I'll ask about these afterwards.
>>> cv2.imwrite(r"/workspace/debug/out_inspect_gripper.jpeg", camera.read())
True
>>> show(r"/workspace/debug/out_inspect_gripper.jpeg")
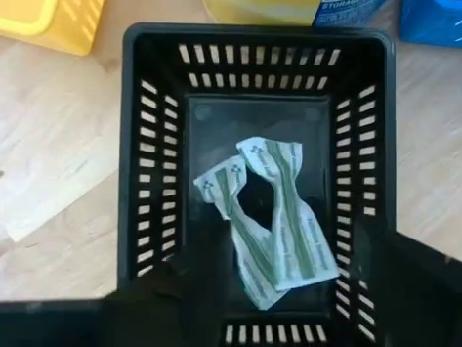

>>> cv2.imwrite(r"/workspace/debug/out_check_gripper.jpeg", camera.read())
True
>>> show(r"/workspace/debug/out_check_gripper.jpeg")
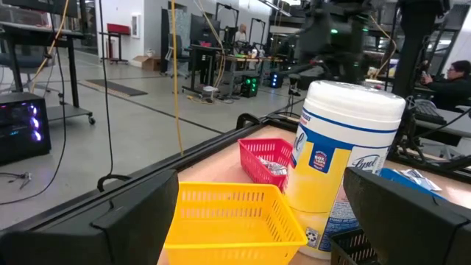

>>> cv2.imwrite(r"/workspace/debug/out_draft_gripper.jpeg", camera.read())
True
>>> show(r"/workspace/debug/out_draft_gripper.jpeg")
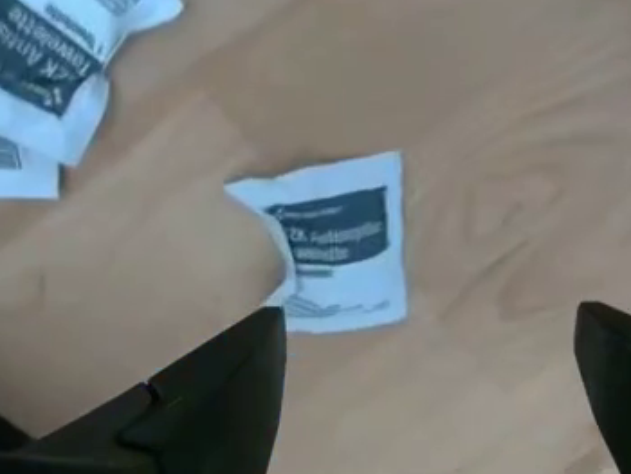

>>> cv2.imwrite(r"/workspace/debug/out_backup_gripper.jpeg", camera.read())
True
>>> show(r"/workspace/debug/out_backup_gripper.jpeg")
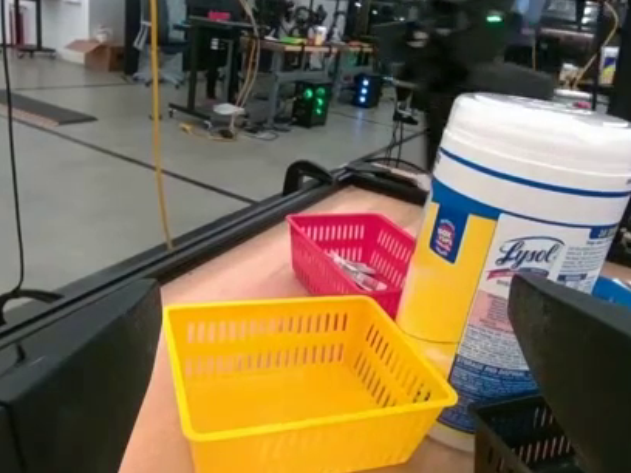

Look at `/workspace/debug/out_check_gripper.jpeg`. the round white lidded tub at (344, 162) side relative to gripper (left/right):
right
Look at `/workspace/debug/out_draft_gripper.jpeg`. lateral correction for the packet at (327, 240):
left
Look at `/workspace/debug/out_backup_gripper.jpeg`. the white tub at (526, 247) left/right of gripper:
right
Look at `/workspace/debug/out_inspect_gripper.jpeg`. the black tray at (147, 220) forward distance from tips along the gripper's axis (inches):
1.1
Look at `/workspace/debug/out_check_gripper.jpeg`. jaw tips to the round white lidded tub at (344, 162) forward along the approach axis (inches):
5.3
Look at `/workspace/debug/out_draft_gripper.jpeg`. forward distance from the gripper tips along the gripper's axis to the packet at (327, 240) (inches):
2.3
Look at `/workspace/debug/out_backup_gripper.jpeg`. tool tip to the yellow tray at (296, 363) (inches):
10.2
